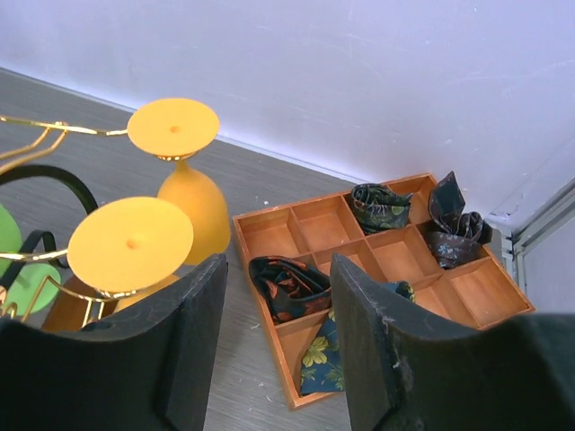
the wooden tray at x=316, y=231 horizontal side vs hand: right
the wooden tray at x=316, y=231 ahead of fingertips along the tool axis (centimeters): 26
